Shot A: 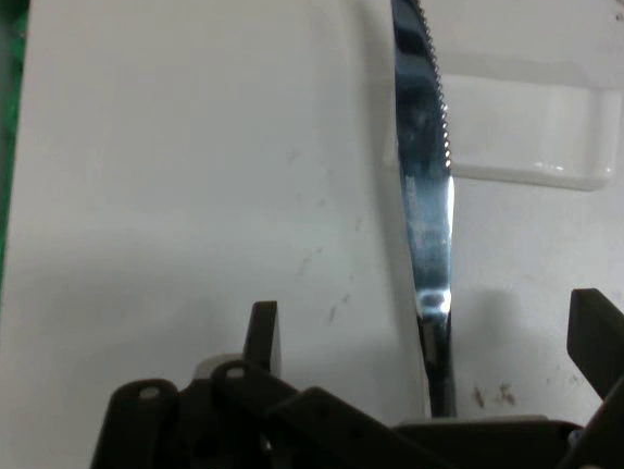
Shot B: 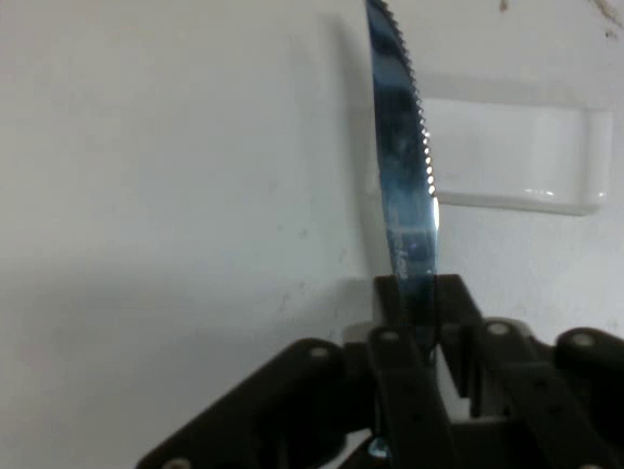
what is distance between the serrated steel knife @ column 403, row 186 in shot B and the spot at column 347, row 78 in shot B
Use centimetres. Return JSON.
{"estimate_cm": 6.0}

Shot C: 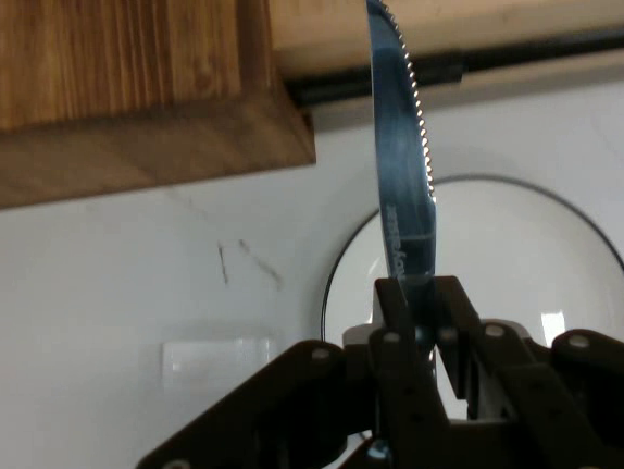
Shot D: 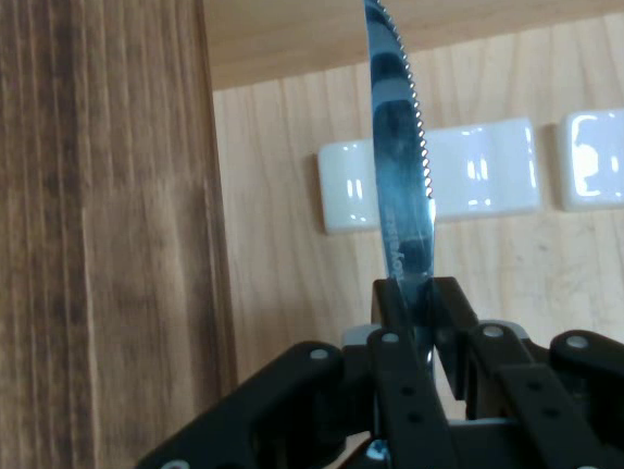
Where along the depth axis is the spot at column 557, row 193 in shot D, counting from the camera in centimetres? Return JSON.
{"estimate_cm": 32.2}

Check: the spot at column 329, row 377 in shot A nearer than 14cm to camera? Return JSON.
{"estimate": false}

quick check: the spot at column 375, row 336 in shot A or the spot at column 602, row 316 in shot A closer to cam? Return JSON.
{"estimate": "spot at column 602, row 316 in shot A"}

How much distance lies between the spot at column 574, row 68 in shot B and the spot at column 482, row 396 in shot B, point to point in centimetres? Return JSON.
{"estimate_cm": 13.7}

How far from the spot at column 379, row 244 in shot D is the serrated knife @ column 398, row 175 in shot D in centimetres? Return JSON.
{"estimate_cm": 14.3}

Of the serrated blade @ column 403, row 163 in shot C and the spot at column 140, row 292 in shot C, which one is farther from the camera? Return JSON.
{"estimate": "spot at column 140, row 292 in shot C"}

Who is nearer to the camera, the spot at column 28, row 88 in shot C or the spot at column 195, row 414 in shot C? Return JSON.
{"estimate": "spot at column 28, row 88 in shot C"}

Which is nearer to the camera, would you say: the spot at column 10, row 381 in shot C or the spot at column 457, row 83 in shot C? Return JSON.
{"estimate": "spot at column 457, row 83 in shot C"}

